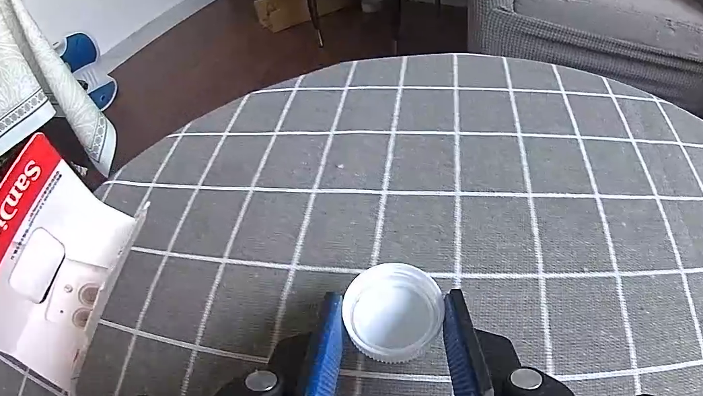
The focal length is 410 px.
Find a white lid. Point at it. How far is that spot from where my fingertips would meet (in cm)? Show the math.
Where the fingertips would meet: at (396, 308), depth ~ 12.9 cm
White lid: at (391, 310), depth ~ 12.2 cm
Ahead = object depth - fingertip depth = 12.2 - 12.9 = -0.7 cm
Right of the fingertips ~ -0.1 cm
Down from the fingertips ~ -0.1 cm
Total distance = sqrt(ahead**2 + right**2 + down**2) = sqrt((-0.7)**2 + (-0.1)**2 + (-0.1)**2) = 0.7 cm
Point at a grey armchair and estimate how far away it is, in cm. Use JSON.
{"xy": [675, 42], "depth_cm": 69.3}
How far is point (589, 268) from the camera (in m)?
0.15
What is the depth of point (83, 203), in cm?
12.5
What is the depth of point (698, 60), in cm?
69.3
